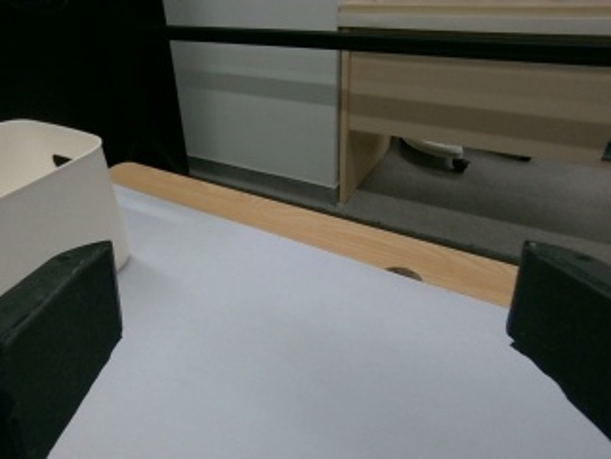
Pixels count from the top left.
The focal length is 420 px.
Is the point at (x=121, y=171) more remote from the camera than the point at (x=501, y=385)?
yes
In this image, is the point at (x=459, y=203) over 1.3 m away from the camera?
yes
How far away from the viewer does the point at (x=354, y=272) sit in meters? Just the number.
0.454
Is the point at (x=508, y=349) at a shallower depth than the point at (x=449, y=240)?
yes
